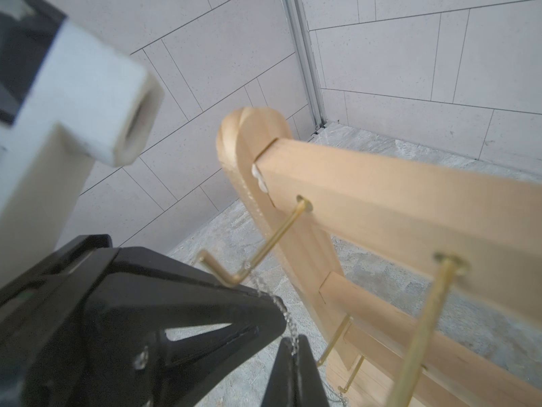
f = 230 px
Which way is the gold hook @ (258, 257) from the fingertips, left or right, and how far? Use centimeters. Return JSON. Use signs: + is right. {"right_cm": -1.0}
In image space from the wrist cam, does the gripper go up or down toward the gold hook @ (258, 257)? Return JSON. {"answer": "up"}
